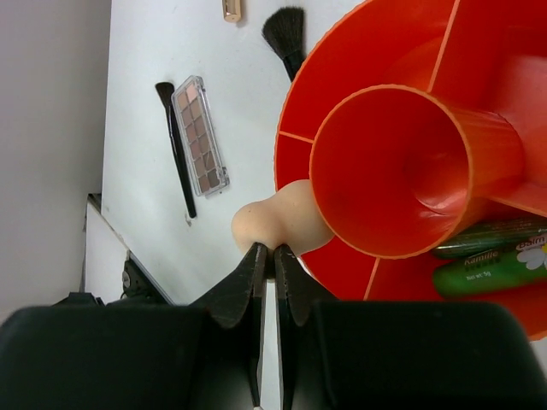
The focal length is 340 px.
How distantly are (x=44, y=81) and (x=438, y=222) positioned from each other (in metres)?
0.656

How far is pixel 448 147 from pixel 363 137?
71mm

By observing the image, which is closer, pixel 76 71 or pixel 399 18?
pixel 399 18

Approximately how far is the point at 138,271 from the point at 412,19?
0.528 metres

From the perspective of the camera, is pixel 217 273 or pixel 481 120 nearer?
pixel 481 120

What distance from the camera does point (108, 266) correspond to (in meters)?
0.657

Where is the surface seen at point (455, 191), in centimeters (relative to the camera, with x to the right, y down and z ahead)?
(10.6, -0.7, 19.2)

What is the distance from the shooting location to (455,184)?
0.192 m

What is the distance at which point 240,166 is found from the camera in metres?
0.348

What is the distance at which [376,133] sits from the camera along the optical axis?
0.523 feet

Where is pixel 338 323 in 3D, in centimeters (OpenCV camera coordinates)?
(0.8, 1.3, 3.7)

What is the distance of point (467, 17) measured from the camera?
4.80 inches

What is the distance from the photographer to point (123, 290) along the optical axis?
62.0 cm

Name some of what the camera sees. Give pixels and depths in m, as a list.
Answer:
- beige sponge [278,224]: 0.142 m
- red-orange holder [402,51]: 0.183 m

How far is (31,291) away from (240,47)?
715mm

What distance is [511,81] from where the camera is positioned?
0.553 feet

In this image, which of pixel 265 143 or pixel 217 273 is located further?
pixel 217 273

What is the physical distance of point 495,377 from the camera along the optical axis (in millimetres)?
29
